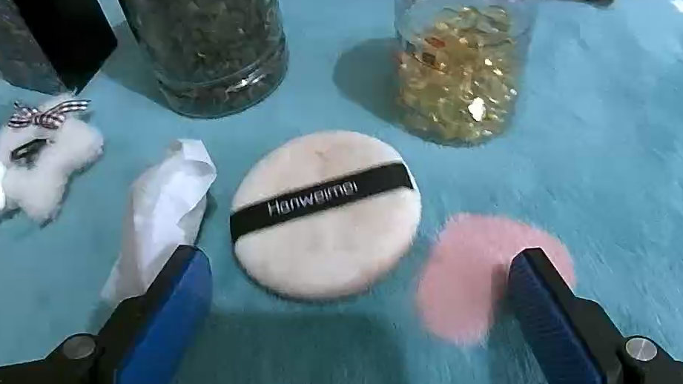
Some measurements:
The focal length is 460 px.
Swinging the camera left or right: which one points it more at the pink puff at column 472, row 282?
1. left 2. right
2
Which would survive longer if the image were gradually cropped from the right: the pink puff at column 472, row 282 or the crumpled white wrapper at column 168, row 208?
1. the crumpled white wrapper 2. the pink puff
1
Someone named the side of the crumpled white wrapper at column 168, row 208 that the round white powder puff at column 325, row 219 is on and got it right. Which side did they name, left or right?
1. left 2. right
2
